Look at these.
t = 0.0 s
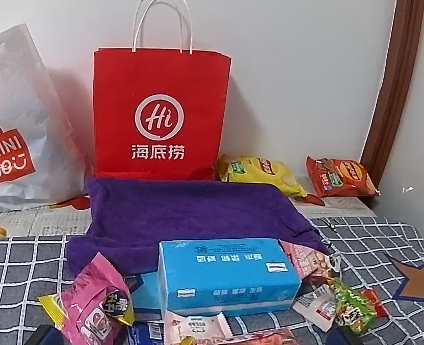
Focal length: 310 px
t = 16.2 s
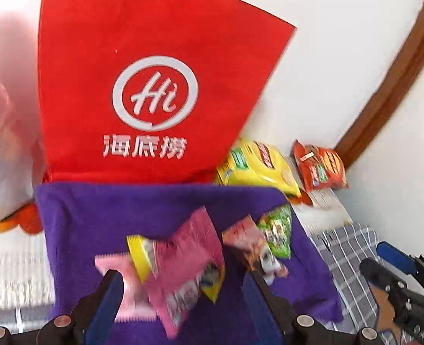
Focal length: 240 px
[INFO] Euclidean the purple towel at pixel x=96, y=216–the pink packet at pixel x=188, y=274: 12.8 cm
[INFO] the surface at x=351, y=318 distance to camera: 27.3 cm
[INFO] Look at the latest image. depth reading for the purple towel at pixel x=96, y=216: 23.8 cm
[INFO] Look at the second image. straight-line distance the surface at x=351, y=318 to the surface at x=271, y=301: 32.8 cm
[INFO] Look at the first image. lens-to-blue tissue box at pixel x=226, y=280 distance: 31.9 cm
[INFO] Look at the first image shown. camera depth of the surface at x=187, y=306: 31.0 cm
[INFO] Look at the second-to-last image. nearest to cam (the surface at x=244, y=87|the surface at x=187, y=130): the surface at x=187, y=130
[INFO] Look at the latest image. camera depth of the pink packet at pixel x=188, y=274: 18.7 cm
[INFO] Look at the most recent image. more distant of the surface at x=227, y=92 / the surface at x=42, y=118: the surface at x=227, y=92
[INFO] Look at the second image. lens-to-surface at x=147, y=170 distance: 28.1 cm
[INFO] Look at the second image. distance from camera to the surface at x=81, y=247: 20.5 cm
